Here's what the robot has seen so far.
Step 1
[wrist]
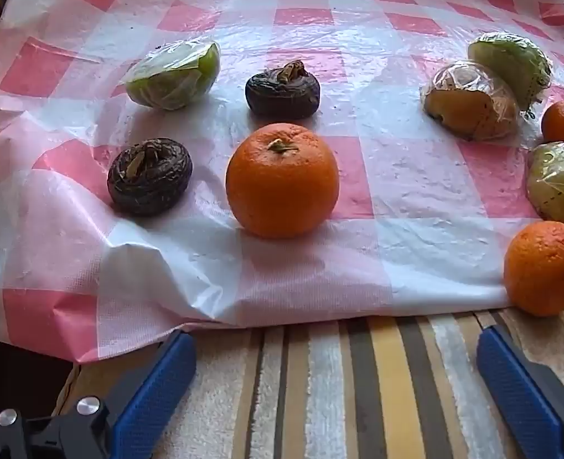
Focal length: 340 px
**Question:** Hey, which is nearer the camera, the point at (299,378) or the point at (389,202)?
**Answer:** the point at (299,378)

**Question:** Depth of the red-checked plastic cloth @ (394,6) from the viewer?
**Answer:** ~12.6 in

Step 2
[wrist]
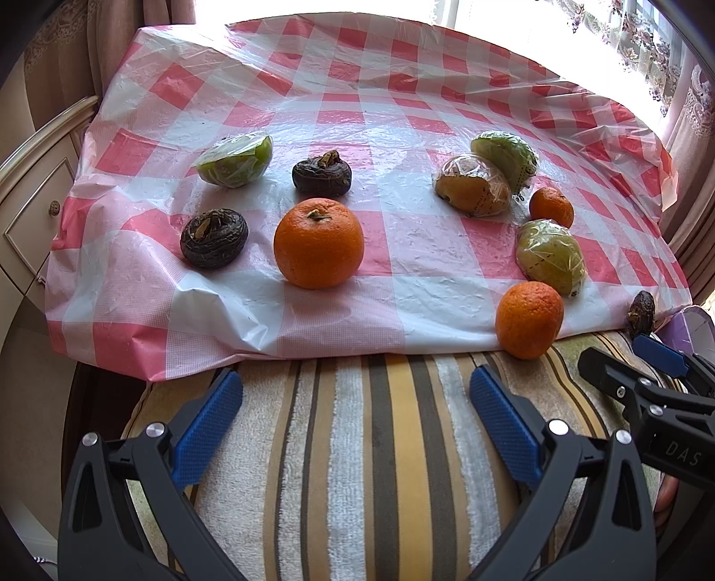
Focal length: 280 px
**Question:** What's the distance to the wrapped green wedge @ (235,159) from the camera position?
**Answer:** ~6.1 in

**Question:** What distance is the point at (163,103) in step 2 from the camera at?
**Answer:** ~7.7 in

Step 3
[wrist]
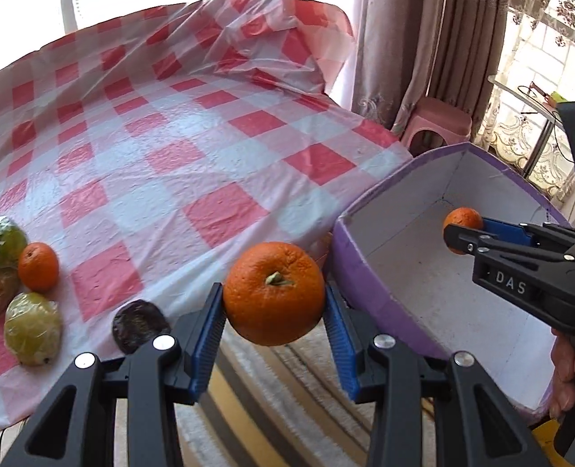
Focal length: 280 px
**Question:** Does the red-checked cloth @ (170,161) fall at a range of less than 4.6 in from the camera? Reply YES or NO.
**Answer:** NO

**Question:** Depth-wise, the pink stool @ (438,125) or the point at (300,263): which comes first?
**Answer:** the point at (300,263)

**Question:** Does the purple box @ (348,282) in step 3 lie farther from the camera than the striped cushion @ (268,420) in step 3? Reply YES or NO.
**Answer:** YES

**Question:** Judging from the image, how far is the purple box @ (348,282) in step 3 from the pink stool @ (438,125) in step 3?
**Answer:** ~42.1 in

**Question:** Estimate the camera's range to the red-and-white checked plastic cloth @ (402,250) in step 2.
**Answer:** ~6.2 in

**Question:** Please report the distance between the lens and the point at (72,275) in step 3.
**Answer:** ~6.7 in

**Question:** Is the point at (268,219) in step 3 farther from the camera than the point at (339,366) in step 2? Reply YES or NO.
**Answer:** YES

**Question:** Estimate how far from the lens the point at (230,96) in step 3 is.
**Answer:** ~15.1 in

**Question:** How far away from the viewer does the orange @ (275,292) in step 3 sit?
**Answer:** ~3.9 in

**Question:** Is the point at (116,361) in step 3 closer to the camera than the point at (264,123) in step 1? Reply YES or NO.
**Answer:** YES

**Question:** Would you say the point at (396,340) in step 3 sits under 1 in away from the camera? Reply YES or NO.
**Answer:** NO

